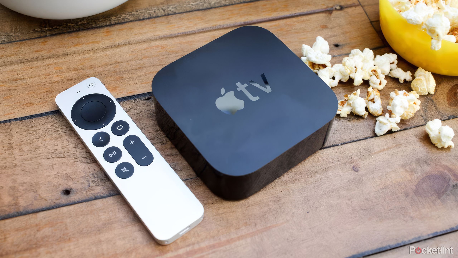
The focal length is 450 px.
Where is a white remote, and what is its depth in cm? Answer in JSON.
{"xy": [131, 161], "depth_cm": 28.4}
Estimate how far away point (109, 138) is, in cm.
29.0
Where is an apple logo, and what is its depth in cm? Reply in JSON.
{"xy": [229, 103], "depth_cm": 28.6}
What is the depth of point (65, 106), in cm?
30.1
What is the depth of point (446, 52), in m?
0.31
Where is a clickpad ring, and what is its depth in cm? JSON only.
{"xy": [93, 111], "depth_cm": 29.9}
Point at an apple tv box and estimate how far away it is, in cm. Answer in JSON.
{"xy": [242, 109], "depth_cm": 28.3}
